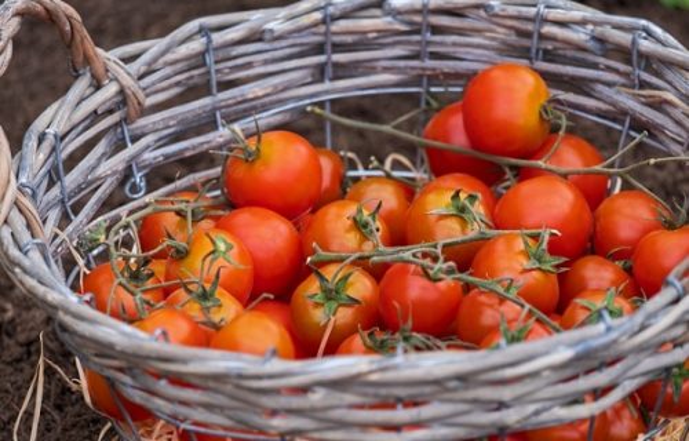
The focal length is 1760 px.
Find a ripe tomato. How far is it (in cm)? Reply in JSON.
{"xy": [276, 174], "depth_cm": 91.8}
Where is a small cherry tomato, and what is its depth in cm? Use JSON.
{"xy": [506, 110], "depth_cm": 93.6}
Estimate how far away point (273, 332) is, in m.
0.801
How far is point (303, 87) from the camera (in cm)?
100.5
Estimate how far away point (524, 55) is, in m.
0.997
